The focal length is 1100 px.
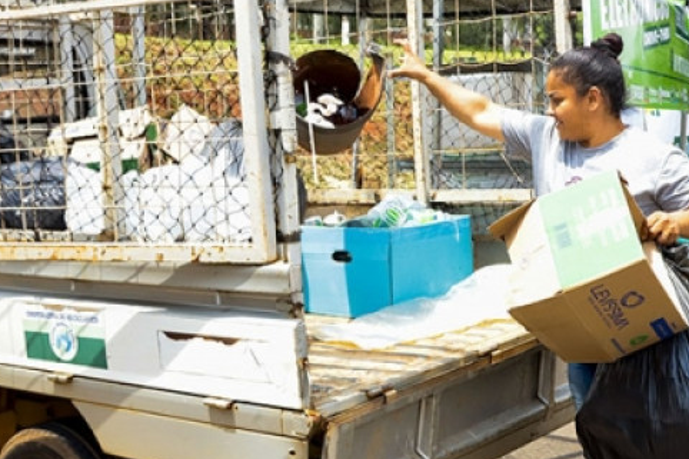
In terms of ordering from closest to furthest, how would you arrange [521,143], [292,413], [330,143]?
[292,413] < [521,143] < [330,143]

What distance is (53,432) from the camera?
3670 mm

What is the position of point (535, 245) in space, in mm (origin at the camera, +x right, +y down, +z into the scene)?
(543, 45, 3103)

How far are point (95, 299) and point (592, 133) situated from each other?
1.63m

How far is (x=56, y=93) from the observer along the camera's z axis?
467cm

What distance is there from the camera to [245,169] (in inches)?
121

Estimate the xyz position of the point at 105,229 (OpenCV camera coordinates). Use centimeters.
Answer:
(-78, 0, 371)

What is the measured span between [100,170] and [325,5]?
4.39 meters

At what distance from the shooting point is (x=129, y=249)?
3294 millimetres

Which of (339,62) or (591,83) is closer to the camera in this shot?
(591,83)

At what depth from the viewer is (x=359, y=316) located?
13.8 feet

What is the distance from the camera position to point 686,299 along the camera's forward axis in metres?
3.06

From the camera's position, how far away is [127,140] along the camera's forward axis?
4.00 metres

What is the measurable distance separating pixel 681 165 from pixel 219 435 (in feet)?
5.10

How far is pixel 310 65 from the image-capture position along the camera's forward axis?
15.0 ft

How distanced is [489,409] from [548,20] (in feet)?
10.9

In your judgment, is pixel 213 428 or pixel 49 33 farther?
pixel 49 33

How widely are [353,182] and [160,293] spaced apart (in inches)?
118

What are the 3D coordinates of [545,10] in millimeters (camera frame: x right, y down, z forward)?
(1172, -1279, 6318)

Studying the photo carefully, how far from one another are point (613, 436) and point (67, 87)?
2.56m

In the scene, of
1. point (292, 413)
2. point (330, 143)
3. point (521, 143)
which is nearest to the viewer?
point (292, 413)

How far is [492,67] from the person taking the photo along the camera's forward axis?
19.2ft

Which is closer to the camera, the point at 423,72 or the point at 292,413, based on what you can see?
the point at 292,413
